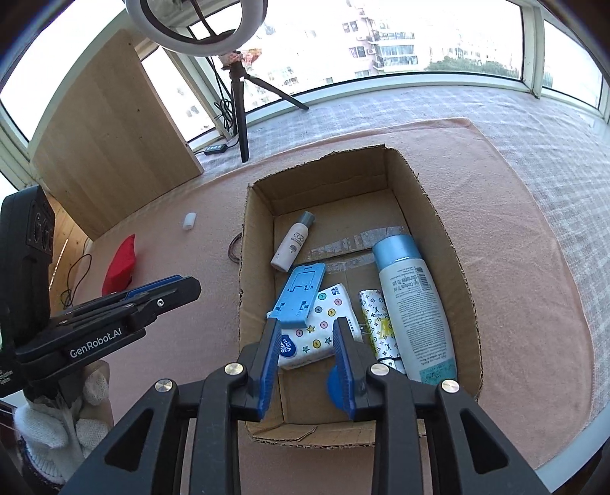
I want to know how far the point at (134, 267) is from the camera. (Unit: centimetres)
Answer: 37.6 cm.
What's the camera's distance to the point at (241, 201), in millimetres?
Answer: 345 mm.
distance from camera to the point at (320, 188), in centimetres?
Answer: 26.6 cm.
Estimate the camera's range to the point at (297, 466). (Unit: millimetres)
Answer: 159 mm.
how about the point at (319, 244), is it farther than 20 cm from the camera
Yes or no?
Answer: Yes.
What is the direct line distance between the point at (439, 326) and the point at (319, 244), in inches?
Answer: 5.9 in.
